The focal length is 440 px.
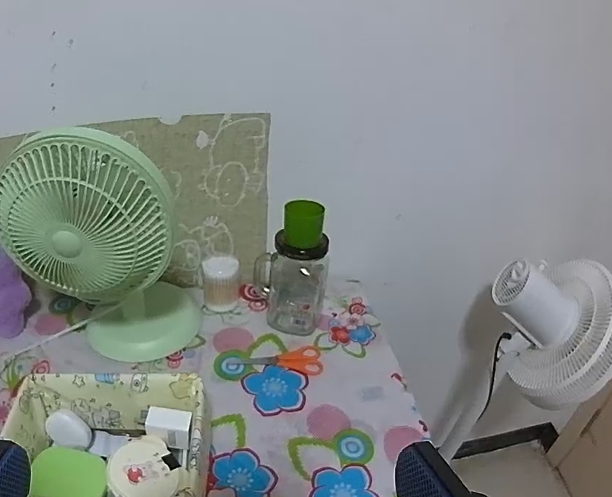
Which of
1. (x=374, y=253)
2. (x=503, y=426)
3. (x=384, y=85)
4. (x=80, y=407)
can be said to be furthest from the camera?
(x=503, y=426)

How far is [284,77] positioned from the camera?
597 mm

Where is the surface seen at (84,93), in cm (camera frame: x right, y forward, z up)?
(-29.2, 53.4, 22.7)

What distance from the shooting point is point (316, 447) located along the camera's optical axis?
1.536 ft

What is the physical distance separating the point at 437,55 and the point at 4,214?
63.3 centimetres

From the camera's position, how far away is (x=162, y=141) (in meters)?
0.60

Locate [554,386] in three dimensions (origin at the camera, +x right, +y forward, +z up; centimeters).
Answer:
(45.0, 66.3, -21.4)

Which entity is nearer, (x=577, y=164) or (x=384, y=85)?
(x=384, y=85)

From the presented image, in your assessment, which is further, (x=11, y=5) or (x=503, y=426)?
(x=503, y=426)

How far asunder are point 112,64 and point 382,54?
1.249 feet

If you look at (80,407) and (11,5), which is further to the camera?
(11,5)

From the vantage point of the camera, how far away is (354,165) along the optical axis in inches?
27.16

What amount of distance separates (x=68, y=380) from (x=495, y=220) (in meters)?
0.76

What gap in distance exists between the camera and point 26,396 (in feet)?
1.22

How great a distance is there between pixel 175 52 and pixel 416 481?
1.925 feet

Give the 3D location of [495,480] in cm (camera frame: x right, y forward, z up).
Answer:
(66.1, 121.4, -71.0)

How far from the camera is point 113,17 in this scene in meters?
0.50

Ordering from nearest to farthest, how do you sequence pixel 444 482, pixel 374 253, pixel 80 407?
1. pixel 444 482
2. pixel 80 407
3. pixel 374 253

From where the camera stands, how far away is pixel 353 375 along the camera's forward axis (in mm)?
577

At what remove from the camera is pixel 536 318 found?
27.28 inches

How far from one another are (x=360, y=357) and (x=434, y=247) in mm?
296

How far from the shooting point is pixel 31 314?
61.5cm

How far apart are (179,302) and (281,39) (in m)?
0.41
